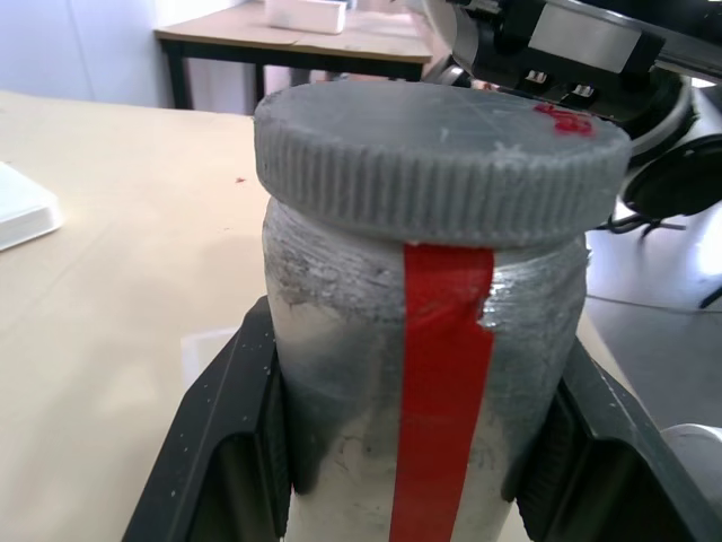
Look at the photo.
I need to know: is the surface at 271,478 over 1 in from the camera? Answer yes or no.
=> yes
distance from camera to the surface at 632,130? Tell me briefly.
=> Maybe 9.0 in.
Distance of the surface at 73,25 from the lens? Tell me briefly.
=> The camera is 32.2 in from the surface at 73,25.
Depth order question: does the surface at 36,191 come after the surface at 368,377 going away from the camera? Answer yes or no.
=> yes
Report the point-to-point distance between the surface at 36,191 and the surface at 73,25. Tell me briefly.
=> The distance is about 25.8 in.
